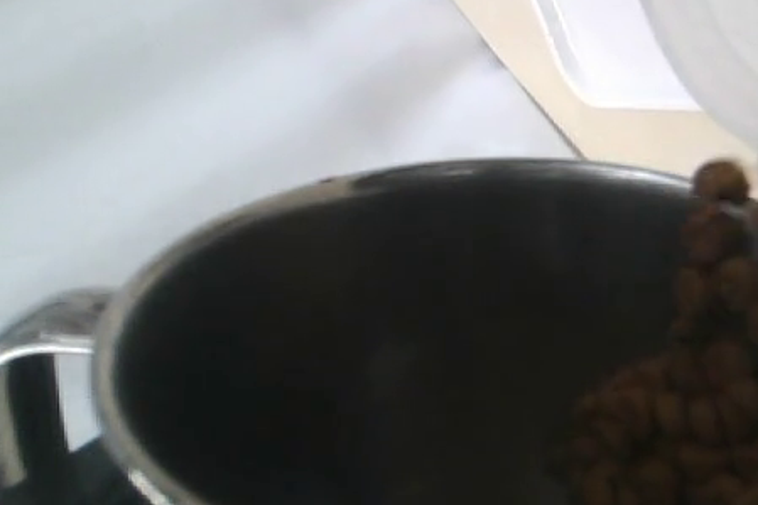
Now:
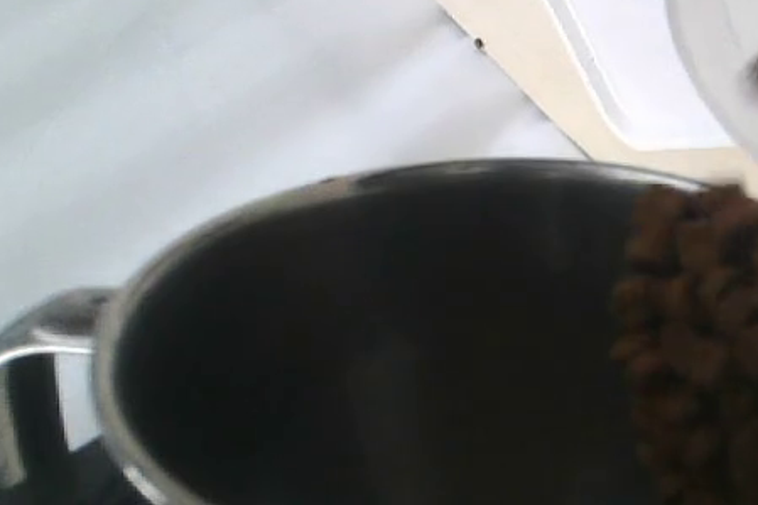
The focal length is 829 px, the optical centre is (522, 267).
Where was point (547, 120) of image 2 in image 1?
[504, 68]
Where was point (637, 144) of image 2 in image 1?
[593, 101]
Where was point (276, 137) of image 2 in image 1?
[218, 59]
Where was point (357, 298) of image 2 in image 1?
moved
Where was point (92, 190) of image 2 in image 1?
[15, 97]
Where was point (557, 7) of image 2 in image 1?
out of view
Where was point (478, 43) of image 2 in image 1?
out of view
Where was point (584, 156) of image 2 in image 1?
[539, 109]
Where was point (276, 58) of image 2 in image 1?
out of view
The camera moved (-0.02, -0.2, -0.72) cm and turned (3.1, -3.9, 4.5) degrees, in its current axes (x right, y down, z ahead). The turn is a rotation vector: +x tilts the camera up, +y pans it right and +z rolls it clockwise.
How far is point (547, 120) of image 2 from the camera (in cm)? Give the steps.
In image 1: (504, 68)
Lens distortion: small
Without the rotation = (504, 68) rotated by (-3.1, 3.9, -4.5) degrees = (547, 115)
Disparity in y = 115 - 120 = -5 px, too small to triangulate
Estimated depth ~ 61.8 cm
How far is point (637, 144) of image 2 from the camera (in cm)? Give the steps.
In image 1: (593, 101)
Lens distortion: small
Without the rotation = (593, 101) rotated by (-3.1, 3.9, -4.5) degrees = (638, 139)
Disparity in y = 139 - 144 = -5 px, too small to triangulate
Estimated depth ~ 51.4 cm
